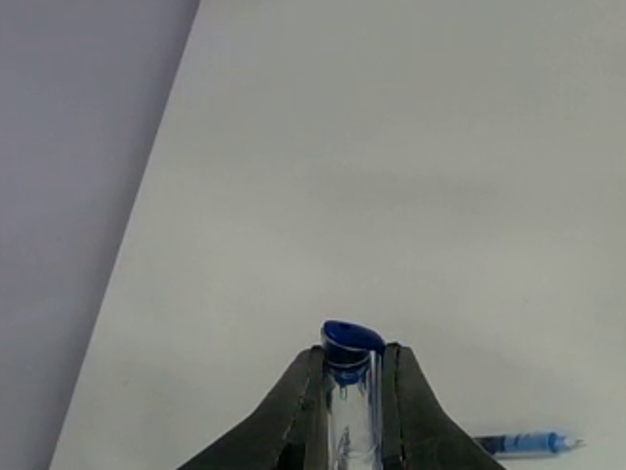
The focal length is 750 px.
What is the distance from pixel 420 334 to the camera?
39.9cm

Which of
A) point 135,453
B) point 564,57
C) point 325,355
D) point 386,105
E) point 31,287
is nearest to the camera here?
point 325,355

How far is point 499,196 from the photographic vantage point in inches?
15.07

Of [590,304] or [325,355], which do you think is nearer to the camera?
[325,355]

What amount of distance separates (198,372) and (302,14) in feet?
0.965

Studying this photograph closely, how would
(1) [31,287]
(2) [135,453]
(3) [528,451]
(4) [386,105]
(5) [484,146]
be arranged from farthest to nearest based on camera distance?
1. (1) [31,287]
2. (2) [135,453]
3. (4) [386,105]
4. (5) [484,146]
5. (3) [528,451]

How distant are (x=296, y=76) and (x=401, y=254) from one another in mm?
216

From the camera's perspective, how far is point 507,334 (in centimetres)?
35.1

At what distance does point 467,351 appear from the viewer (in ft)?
1.207

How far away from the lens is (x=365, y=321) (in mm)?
437

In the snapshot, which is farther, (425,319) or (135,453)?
(135,453)

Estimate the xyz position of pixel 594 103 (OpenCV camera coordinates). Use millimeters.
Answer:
(135, -63, 351)

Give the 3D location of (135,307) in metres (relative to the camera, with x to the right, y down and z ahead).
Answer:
(-0.160, 0.067, 0.699)

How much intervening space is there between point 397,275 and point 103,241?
0.444 m

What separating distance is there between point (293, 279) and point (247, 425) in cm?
40.5

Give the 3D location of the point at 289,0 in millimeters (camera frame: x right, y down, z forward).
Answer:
(-19, -195, 637)

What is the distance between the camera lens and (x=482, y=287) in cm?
37.3

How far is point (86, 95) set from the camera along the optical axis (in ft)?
2.508

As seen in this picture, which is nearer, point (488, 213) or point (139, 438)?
point (488, 213)

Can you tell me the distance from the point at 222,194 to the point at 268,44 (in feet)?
0.434

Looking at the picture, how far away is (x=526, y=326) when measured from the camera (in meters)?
0.343

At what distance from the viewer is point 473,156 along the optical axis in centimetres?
40.7

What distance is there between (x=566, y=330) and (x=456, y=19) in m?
0.218
